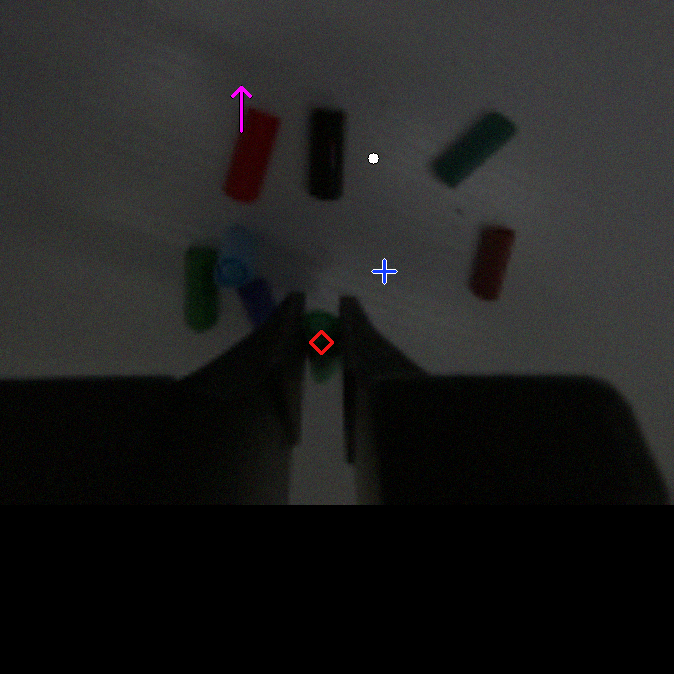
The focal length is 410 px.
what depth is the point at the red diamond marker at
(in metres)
0.123 m
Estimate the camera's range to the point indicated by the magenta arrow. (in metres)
0.134 m
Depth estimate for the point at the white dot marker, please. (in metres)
0.151 m
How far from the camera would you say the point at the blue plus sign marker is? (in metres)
0.169 m
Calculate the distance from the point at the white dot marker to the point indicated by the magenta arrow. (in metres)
0.051 m
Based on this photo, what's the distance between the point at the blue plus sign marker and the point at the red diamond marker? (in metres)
0.055 m
